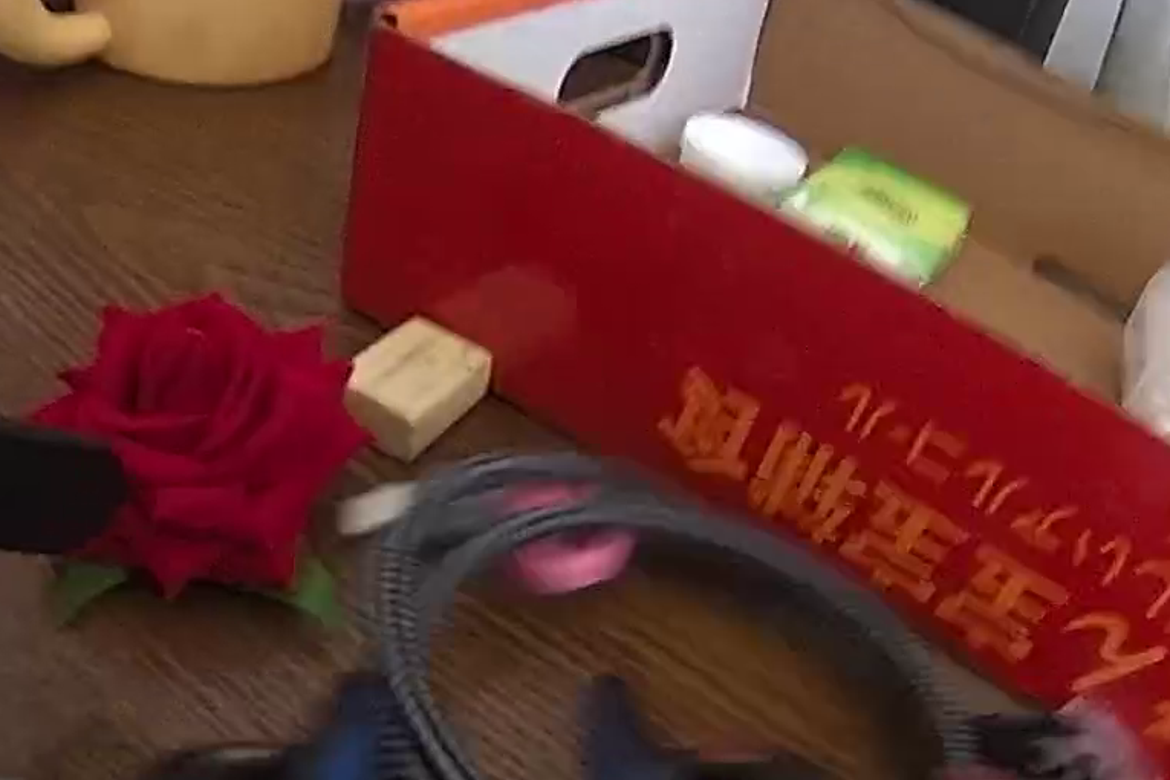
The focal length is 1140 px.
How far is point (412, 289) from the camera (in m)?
0.254
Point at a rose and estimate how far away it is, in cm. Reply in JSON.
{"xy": [219, 416], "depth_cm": 18.6}
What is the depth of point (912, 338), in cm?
18.6
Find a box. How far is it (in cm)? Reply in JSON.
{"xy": [933, 438], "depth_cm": 19.2}
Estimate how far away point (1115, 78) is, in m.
0.400
